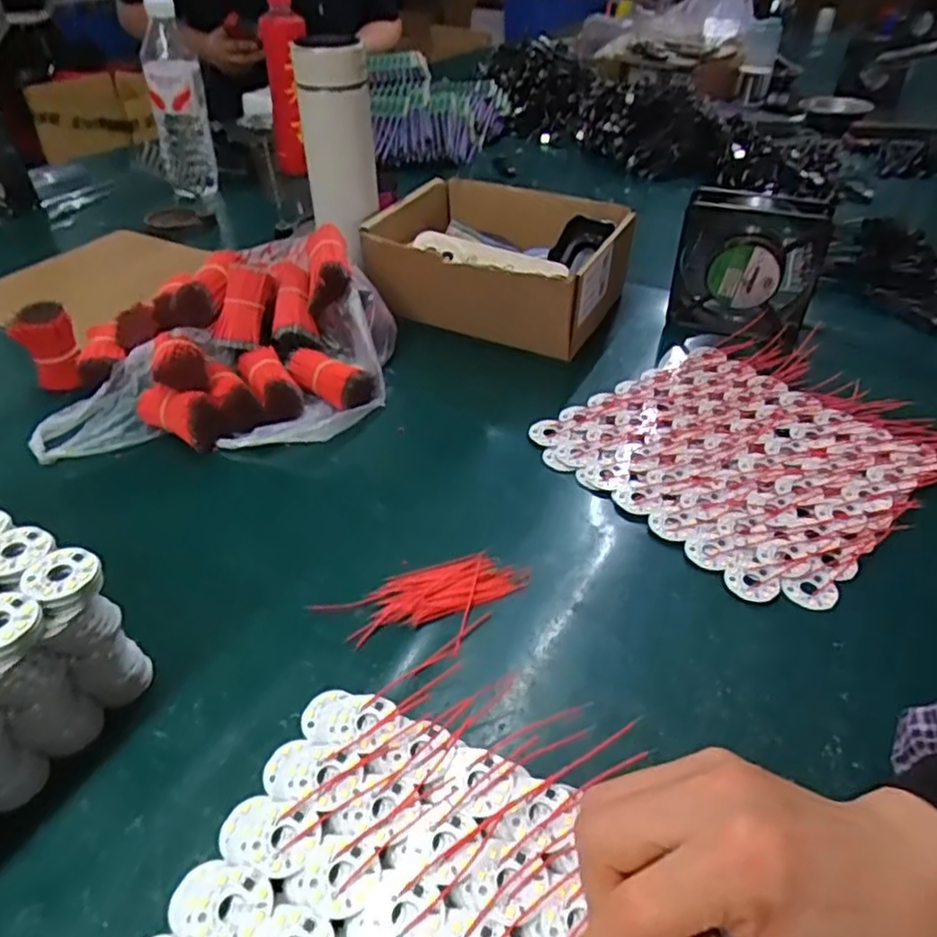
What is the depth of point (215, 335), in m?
0.537
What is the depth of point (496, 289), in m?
0.631
